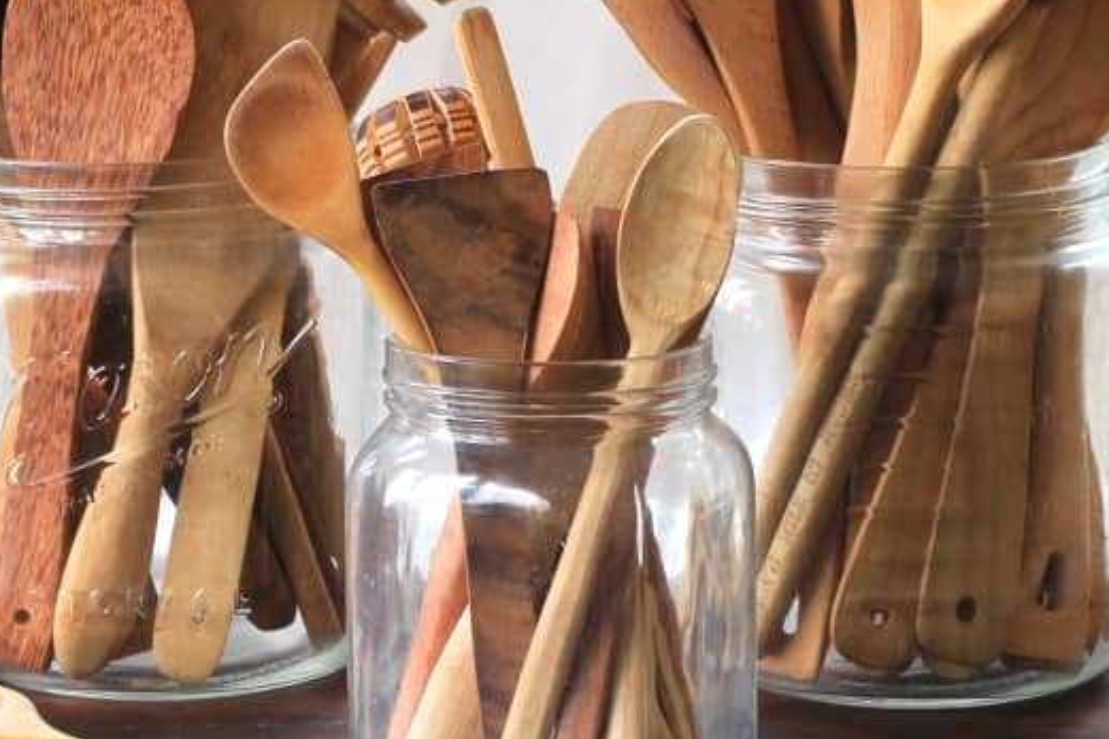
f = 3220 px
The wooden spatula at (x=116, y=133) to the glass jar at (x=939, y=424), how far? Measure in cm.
29.5 cm
